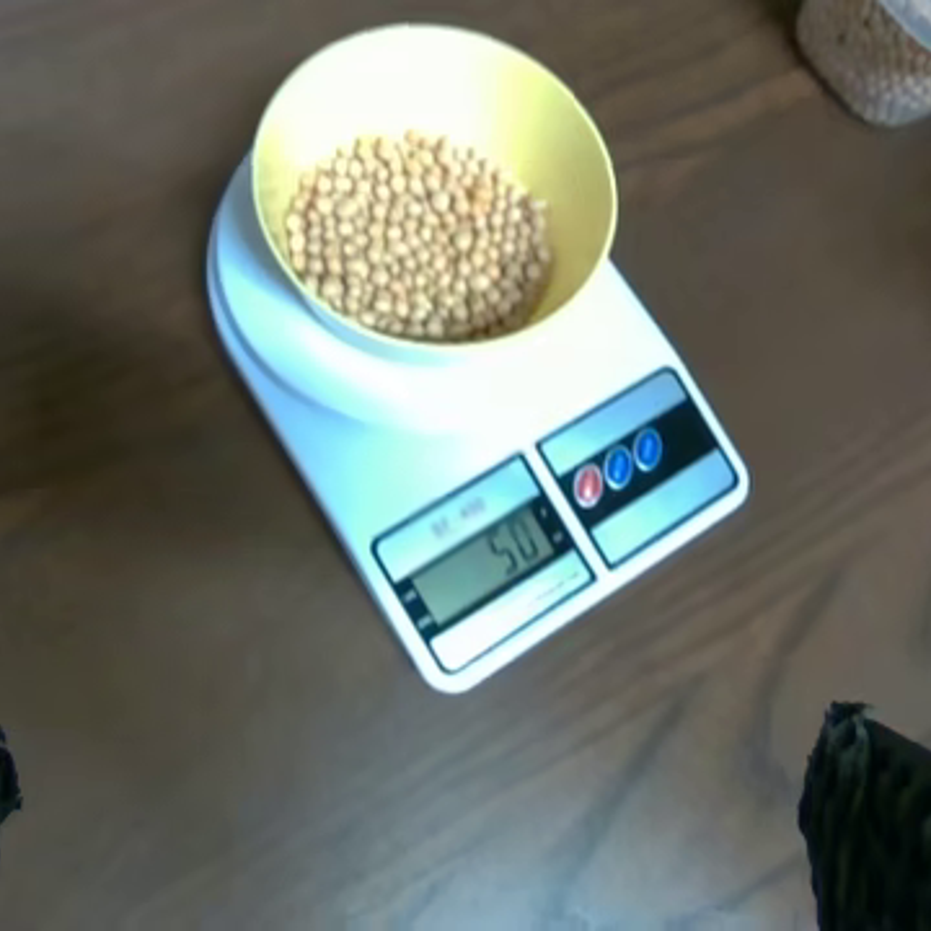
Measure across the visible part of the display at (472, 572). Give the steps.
Physical size ≈ 5.1 cm
Edge pixels: (425, 602), (541, 529)
Apparent size = √((541 − 425)² + (602 − 529)²) = 137 px
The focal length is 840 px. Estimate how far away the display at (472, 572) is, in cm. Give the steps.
Depth = focal length × physical size / apparent size = 840 × 5.1 / 137 = 31.3 cm
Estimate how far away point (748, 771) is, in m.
0.315
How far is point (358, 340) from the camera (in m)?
0.272
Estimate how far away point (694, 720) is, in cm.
31.7
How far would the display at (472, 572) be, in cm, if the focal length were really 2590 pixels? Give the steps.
Depth = focal length × physical size / apparent size = 2590 × 5.1 / 137 = 96.4 cm
